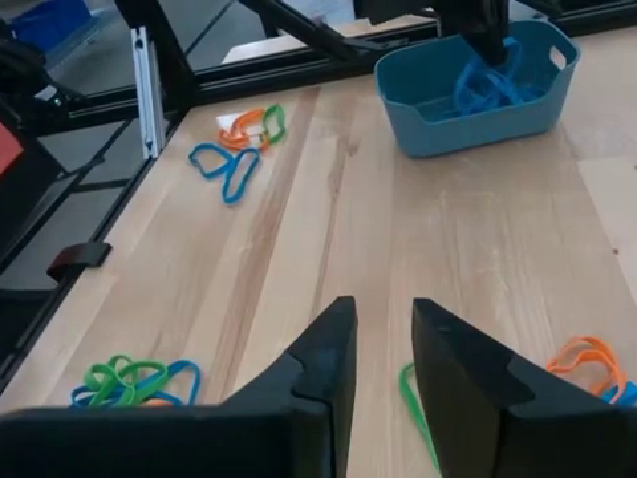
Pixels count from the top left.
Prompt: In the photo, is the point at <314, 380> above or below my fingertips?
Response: below

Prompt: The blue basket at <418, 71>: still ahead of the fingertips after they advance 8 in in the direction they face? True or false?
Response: true

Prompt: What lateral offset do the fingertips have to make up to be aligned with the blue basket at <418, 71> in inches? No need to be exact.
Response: right 2

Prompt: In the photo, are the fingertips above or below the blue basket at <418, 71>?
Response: below

